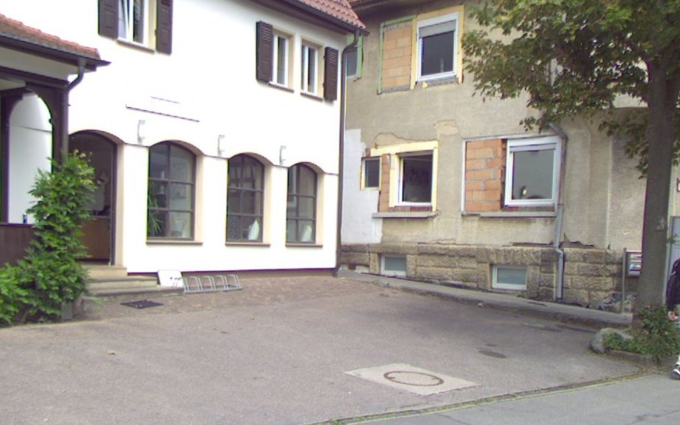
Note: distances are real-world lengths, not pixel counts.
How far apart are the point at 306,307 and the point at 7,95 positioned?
5.59 metres

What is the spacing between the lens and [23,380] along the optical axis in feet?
20.5

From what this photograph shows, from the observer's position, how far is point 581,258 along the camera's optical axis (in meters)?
16.8

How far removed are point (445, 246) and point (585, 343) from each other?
8.36 meters

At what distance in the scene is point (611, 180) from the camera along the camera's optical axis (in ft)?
54.2

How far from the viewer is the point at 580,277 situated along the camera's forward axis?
16787 mm

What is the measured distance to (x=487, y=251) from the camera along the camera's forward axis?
18.3 metres

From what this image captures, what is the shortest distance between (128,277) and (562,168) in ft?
34.1

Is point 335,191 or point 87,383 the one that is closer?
point 87,383

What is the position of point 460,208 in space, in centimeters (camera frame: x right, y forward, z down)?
(304, 1894, -9)

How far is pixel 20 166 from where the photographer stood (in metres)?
10.6

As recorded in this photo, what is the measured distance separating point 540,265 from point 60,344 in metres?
12.4

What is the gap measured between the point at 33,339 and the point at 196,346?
1839 millimetres

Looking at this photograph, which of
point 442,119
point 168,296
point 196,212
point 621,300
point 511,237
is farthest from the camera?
point 442,119

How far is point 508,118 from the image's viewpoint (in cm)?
1817

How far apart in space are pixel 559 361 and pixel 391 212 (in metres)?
11.0

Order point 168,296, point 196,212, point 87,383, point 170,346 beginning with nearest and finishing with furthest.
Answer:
point 87,383 < point 170,346 < point 168,296 < point 196,212

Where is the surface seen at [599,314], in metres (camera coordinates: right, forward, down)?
(5.05, 14.62, 1.95)

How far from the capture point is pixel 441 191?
63.2 ft

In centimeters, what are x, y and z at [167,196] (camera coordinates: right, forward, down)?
(-343, 1437, -31)

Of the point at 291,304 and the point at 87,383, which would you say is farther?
the point at 291,304

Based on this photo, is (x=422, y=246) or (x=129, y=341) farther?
(x=422, y=246)

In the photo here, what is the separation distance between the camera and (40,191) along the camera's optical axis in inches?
367
